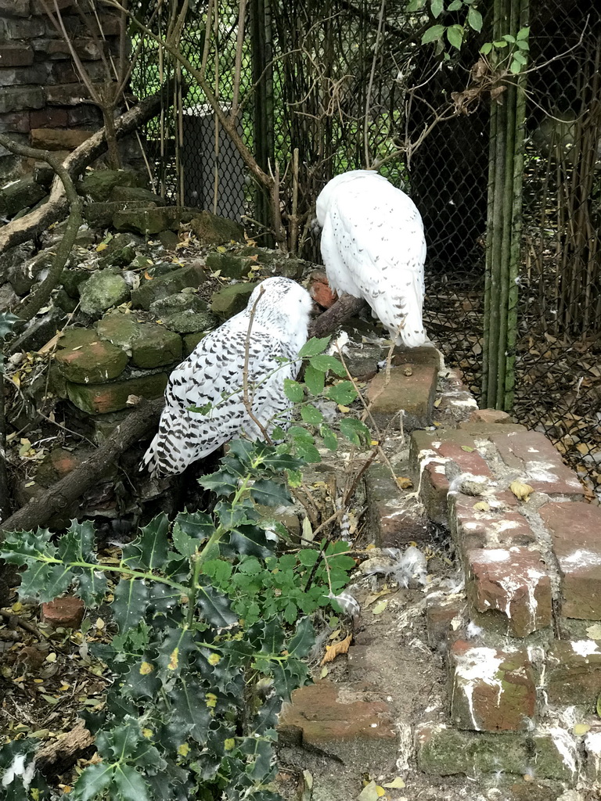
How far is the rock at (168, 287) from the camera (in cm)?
413.7
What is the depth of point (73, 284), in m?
4.297
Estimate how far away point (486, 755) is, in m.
1.591
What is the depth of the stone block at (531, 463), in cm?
216.4
